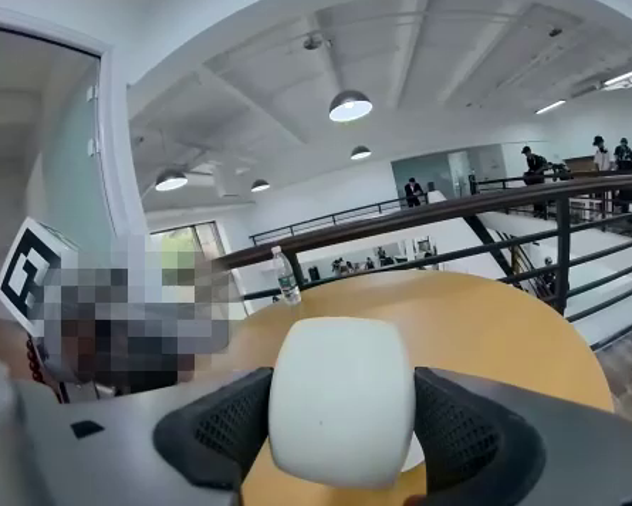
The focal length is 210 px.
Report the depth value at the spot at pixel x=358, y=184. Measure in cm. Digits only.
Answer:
590.8
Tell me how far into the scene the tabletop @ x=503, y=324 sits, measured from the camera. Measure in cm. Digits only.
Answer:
33.3
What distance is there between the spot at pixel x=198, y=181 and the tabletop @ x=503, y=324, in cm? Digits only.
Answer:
476.7
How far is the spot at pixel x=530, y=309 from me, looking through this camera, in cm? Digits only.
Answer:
33.1
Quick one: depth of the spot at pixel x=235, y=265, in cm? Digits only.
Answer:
104.3
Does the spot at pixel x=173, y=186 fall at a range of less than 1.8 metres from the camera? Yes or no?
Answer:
No.
